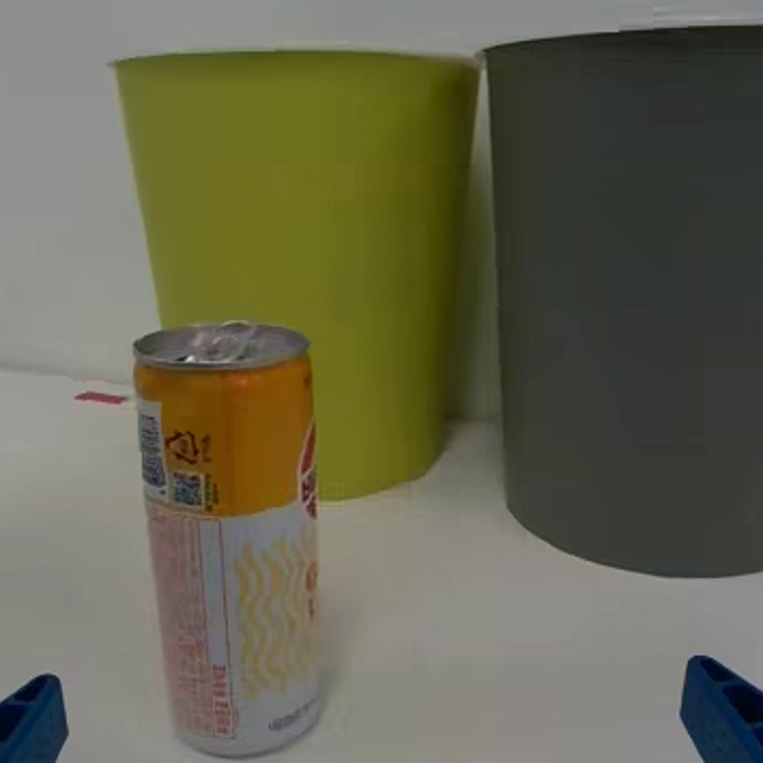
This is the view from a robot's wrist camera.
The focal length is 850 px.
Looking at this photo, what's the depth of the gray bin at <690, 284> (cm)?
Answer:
33.8
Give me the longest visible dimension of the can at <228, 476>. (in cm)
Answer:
13.7
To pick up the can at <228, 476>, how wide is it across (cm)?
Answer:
5.0
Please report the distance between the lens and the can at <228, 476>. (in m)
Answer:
0.238
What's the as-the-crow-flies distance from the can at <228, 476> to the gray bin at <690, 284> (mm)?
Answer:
209
